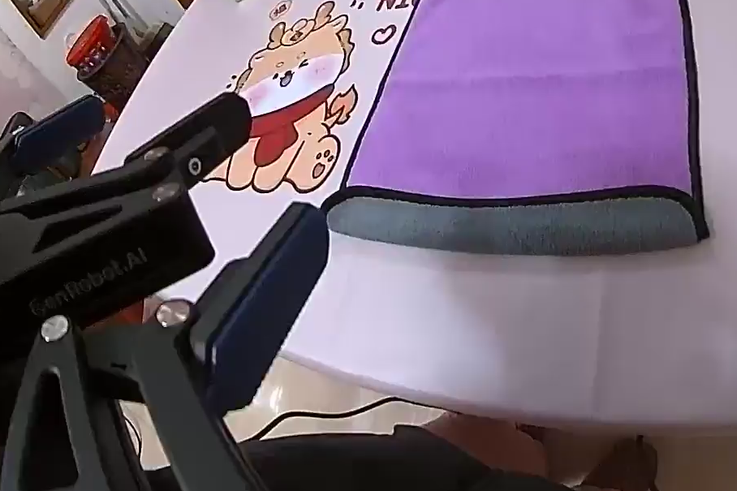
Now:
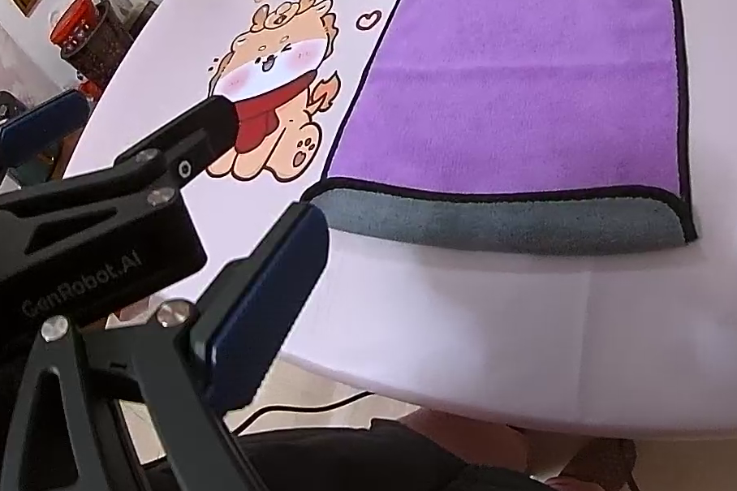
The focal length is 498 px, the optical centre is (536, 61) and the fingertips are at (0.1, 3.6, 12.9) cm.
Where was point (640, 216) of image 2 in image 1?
[652, 216]
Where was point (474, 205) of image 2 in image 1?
[490, 210]
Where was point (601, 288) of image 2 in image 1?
[614, 288]
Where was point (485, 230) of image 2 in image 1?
[501, 233]
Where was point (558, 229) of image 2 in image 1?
[571, 230]
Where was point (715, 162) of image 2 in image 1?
[726, 162]
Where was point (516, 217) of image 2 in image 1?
[531, 220]
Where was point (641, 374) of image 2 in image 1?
[655, 371]
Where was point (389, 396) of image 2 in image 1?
[410, 401]
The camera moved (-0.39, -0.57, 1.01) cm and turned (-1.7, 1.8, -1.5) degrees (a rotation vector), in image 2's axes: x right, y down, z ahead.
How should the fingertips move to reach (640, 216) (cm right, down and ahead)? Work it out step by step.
In image 1: (652, 216)
Lens distortion: small
Without the rotation = (652, 216) rotated by (1.7, -1.8, 1.5) degrees = (631, 202)
Disparity in y = 202 - 216 = -14 px
Pixels from centre = 202 - 61 = 141 px
Depth = (focal length · move down - pixels from centre · move ahead) / disparity = (498 · (-0.57) - 141 · 1.01) / (-14) = (-283.86 - 142.41) / (-14) = -426.27 / (-14) = 30.4 cm
Right of the camera ≈ 6.7 cm
Down from the camera ≈ 9.9 cm
From the fingertips = (right, down, depth) - fingertips = (6.7, 9.9, 30.4) - (0.1, 3.6, 12.9) = (6.6, 6.3, 17.5) cm
Would the fingertips close on that exact spot? no
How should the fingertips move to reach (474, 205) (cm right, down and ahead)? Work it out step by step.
In image 1: (490, 210)
Lens distortion: small
Without the rotation = (490, 210) rotated by (1.7, -1.8, 1.5) degrees = (471, 193)
Disparity in y = 193 - 205 = -12 px
Pixels from centre = 193 - 61 = 132 px
Depth = (focal length · move down - pixels from centre · move ahead) / disparity = (498 · (-0.57) - 132 · 1.01) / (-12) = (-283.86 - 133.32) / (-12) = -417.18 / (-12) = 34.8 cm
Right of the camera ≈ -4.5 cm
Down from the camera ≈ 10.4 cm
From the fingertips = (right, down, depth) - fingertips = (-4.5, 10.4, 34.8) - (0.1, 3.6, 12.9) = (-4.6, 6.8, 21.9) cm
Would the fingertips close on that exact spot? no
